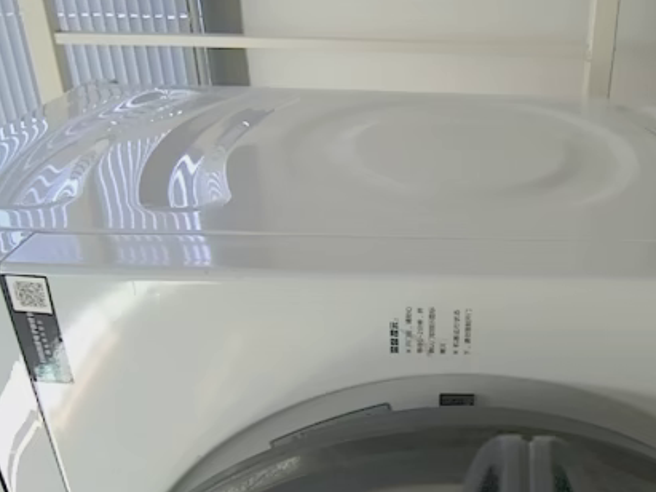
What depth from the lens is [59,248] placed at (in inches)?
18.12

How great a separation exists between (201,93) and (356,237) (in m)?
0.33

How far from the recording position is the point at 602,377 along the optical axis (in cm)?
41.3

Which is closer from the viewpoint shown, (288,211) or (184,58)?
(288,211)

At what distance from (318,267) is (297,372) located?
0.206 feet

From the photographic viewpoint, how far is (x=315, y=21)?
3.893 feet

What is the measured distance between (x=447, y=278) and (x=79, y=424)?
230 millimetres

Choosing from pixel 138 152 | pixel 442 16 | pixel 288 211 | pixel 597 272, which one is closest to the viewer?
pixel 597 272

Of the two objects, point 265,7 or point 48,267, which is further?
point 265,7

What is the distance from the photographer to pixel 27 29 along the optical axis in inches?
46.06

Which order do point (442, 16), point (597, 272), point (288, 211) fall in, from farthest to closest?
point (442, 16) → point (288, 211) → point (597, 272)

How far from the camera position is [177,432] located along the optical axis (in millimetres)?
470

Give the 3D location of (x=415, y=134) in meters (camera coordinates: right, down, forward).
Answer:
(0.069, -0.085, 0.614)

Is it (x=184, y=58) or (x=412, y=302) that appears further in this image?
(x=184, y=58)

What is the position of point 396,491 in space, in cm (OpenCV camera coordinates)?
(3.7, 13.5, 42.3)

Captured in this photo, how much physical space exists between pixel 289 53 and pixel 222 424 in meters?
0.83

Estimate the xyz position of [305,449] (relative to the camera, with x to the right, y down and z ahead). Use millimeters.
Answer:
(-11, 107, 415)

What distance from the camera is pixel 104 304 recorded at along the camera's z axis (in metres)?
0.44

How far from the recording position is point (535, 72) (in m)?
1.15

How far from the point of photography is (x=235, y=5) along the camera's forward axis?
3.936 ft

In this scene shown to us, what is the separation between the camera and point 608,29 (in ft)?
3.53

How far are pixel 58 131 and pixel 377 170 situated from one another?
0.26 m

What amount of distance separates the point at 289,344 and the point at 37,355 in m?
0.14
